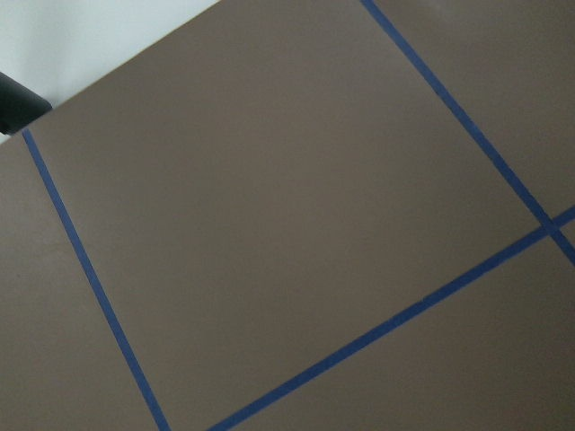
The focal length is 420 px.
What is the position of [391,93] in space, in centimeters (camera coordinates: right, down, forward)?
(10.5, -12.6, 42.4)

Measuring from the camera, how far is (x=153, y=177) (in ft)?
1.473

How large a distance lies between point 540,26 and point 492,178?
16.5 cm

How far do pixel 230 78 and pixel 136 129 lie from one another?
0.119m

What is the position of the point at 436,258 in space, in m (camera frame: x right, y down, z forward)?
(0.138, 0.037, 0.389)

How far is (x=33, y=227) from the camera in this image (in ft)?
1.511

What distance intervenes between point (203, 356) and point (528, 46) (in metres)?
0.442

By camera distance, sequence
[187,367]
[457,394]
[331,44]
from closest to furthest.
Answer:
1. [457,394]
2. [187,367]
3. [331,44]

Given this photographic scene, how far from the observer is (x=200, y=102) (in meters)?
0.456

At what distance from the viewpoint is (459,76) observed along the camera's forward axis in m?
0.416

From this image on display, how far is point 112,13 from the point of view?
2.033 feet

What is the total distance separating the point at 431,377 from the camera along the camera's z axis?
0.371 metres

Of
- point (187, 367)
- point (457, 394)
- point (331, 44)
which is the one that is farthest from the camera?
point (331, 44)

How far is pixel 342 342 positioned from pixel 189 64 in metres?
0.339

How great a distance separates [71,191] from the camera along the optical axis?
0.461m

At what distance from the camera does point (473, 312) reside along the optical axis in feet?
1.233

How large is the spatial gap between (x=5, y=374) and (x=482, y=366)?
47.2 centimetres

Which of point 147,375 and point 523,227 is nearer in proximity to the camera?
point 523,227

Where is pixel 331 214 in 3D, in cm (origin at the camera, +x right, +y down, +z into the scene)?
(4.3, -0.4, 41.2)

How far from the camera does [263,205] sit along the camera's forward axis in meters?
0.424

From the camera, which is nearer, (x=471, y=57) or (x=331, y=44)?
(x=471, y=57)

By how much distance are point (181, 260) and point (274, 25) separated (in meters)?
0.274

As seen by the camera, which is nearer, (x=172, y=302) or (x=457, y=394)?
(x=457, y=394)
